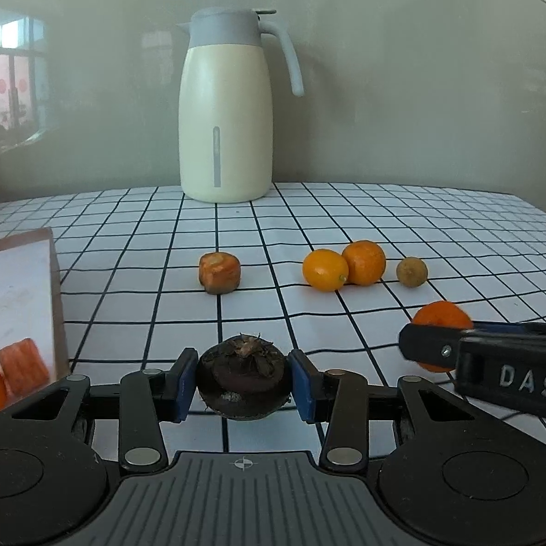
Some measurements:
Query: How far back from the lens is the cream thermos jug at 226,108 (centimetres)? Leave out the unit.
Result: 40.1
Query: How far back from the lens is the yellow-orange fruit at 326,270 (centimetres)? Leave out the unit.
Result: 26.1
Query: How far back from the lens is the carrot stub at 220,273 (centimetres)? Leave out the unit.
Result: 26.4
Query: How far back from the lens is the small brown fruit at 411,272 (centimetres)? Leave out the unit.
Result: 26.6
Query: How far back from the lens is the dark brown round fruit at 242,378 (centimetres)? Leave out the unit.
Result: 12.4
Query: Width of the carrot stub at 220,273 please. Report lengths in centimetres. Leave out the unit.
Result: 3.4
